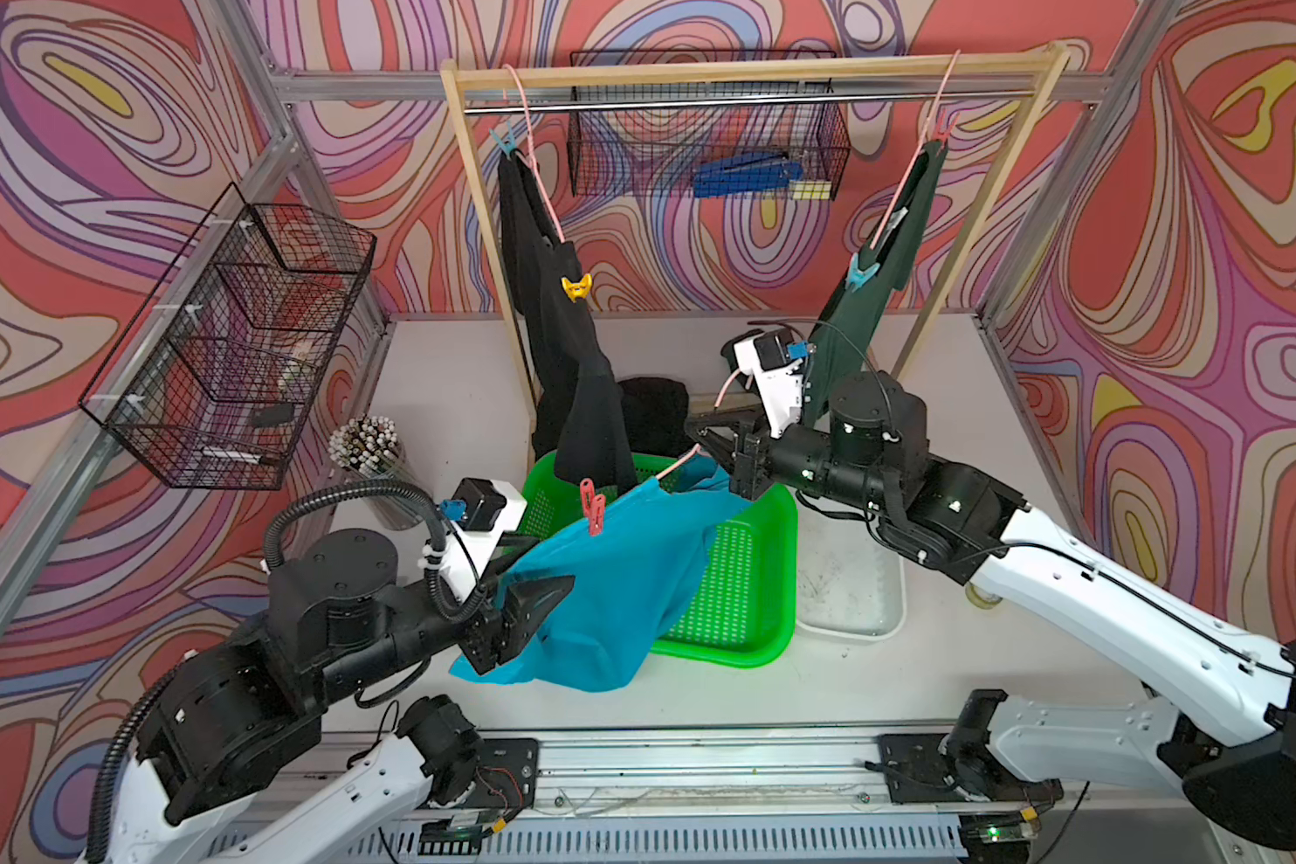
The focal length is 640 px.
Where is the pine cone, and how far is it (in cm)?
(343, 443), 82.3 cm
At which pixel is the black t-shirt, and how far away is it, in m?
(586, 423), 0.681 m
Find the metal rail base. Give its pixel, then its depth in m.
(655, 802), 0.743 m
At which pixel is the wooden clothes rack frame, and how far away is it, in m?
(458, 77), 0.606 m
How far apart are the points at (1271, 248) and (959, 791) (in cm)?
68.5
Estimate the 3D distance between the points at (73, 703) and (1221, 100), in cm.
138.5
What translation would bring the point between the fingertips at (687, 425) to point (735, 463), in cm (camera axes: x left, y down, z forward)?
-4.3, 3.2, -4.5
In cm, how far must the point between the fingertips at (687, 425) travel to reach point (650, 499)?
8.2
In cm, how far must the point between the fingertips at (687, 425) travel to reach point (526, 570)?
20.8
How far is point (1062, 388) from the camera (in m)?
1.054
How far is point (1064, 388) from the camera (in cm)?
105.4
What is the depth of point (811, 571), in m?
0.910
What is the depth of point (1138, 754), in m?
0.496
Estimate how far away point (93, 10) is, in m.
0.651
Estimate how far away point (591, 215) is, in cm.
110.7
